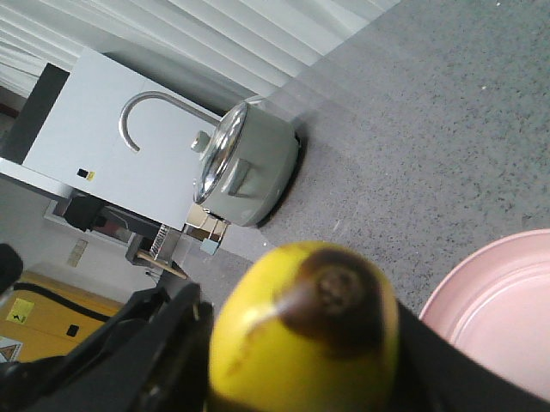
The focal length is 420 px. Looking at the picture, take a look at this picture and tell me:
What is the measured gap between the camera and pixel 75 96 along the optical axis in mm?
1601

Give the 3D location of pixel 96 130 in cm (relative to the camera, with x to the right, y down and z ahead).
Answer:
(-67.8, -25.2, 164.5)

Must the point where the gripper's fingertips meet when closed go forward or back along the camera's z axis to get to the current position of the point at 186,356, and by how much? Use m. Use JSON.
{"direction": "back", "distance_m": 0.039}

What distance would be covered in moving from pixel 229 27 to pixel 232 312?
3.405 ft

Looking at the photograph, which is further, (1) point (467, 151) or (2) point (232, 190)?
(2) point (232, 190)

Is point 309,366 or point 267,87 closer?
point 309,366

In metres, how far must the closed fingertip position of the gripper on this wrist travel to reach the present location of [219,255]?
0.946

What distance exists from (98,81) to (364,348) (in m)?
1.727

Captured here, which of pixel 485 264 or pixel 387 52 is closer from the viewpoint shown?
pixel 485 264

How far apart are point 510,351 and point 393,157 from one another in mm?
298

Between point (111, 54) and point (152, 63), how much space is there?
186 millimetres

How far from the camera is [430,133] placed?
495mm

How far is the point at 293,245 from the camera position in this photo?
0.085m

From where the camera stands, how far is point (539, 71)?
1.277 ft

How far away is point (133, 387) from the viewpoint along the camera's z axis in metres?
0.066

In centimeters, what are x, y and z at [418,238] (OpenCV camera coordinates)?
(14.9, 4.3, 43.1)

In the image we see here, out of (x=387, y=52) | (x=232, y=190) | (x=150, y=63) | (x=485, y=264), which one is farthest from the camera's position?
(x=150, y=63)

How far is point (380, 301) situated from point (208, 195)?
0.755 m

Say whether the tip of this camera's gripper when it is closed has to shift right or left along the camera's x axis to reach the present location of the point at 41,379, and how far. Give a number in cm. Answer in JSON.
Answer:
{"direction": "left", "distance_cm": 8.7}

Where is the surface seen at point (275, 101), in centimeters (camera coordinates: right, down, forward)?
(0.9, -27.7, 124.0)

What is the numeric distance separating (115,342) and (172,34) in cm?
112.5

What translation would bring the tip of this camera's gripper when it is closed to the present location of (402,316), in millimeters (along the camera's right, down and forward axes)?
(22, -8, -33)

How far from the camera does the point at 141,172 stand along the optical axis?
1.720m

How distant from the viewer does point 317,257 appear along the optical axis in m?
0.079

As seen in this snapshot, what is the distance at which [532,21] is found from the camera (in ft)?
1.400

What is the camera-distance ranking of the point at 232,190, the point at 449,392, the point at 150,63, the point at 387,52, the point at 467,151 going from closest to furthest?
the point at 449,392
the point at 467,151
the point at 387,52
the point at 232,190
the point at 150,63

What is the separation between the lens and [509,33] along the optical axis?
450 millimetres
